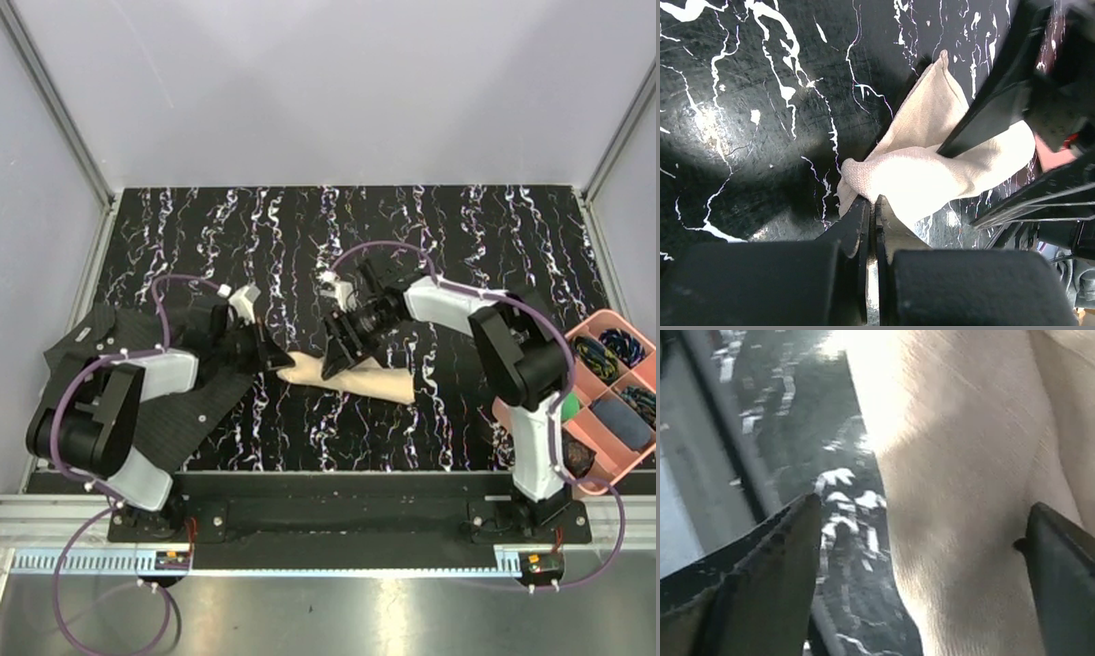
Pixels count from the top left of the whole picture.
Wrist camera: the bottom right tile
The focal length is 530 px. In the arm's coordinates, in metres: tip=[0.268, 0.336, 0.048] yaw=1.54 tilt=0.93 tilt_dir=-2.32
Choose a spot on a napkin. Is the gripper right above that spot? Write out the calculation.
Napkin: pixel (960, 409)
Where the gripper would land: (918, 510)
Error right in the image ≈ 0.011 m
Error up in the image ≈ 0.030 m
Image right, in the arm's axes = (cos(yaw), sin(yaw)) = (cos(1.54), sin(1.54)) = (0.031, 1.000)
Image up, in the arm's axes = (-sin(yaw), cos(yaw)) = (-1.000, 0.031)
Move = error right × image right + error up × image up = 0.011 × (0.031, 1.000) + 0.030 × (-1.000, 0.031) = (-0.030, 0.012) m
Target = tip + move = (0.268, 0.336) + (-0.030, 0.012) = (0.238, 0.348) m
Length of the move = √((-0.030)² + 0.012²) = 0.032 m
Lined up (within 0.02 m)? 0.032 ≥ 0.02, so no
